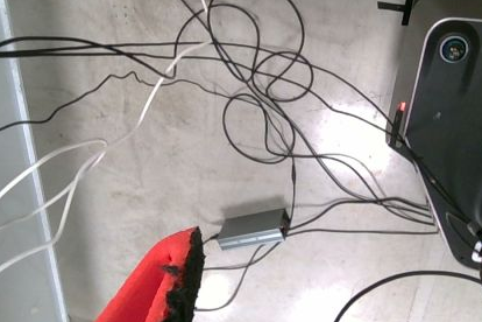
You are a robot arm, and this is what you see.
**Question:** What length does the small grey box have, in meters? Roughly is fine. Return JSON.
**Answer:** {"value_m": 0.2}

**Question:** depth of the small grey box
Use meters. Roughly is fine. Return JSON.
**Answer:** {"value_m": 1.4}

